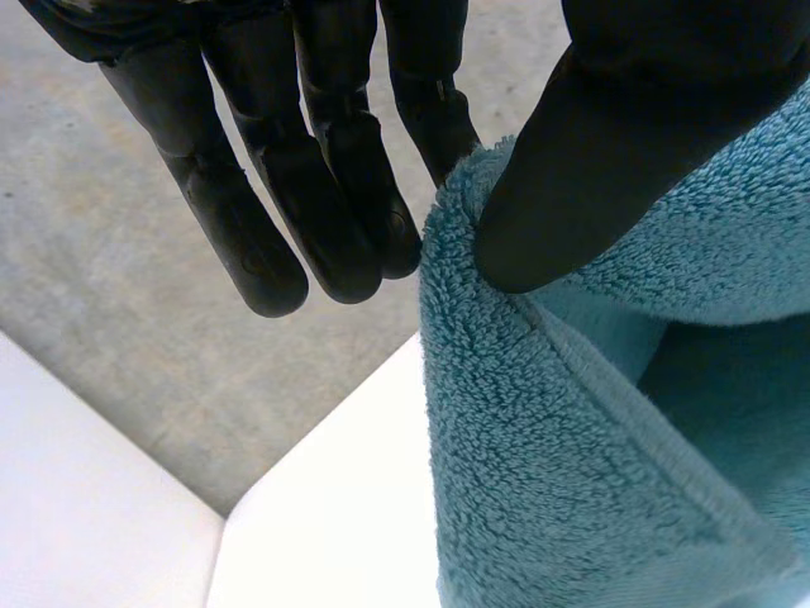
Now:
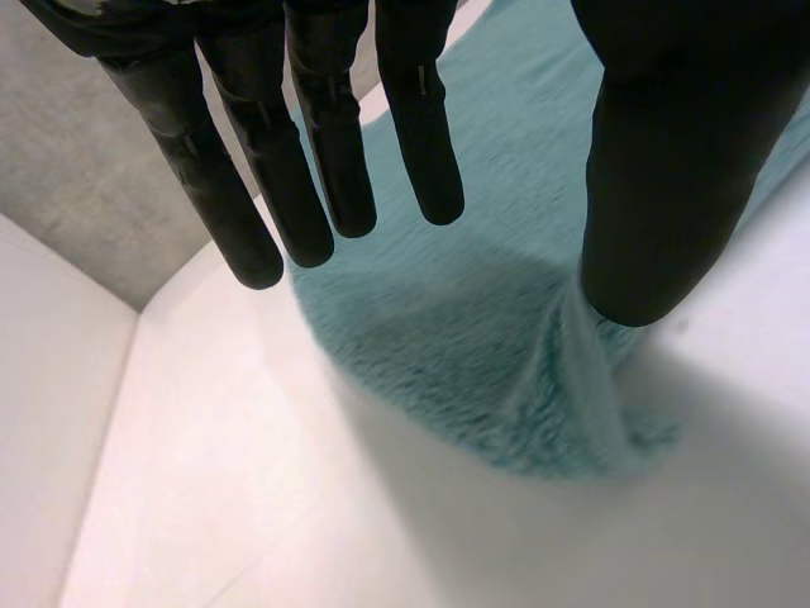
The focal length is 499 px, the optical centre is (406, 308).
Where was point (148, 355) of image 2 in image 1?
[232, 586]
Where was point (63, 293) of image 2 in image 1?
[162, 511]
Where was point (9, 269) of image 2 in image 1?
[121, 494]
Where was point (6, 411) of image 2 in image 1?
out of view
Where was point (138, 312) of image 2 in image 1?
[224, 518]
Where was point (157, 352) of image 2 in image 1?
[241, 586]
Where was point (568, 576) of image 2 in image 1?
out of view
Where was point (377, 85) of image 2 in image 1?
hidden
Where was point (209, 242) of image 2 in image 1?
[292, 448]
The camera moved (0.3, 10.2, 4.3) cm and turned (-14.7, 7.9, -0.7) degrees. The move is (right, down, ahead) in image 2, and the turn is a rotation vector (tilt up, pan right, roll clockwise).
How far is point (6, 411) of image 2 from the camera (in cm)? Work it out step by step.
Same point in image 1: out of view, so can't triangulate
Depth by eye ≈ 36.1 cm
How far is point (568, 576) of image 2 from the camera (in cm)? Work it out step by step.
Same point in image 1: out of view, so can't triangulate
Depth by eye ≈ 14.4 cm
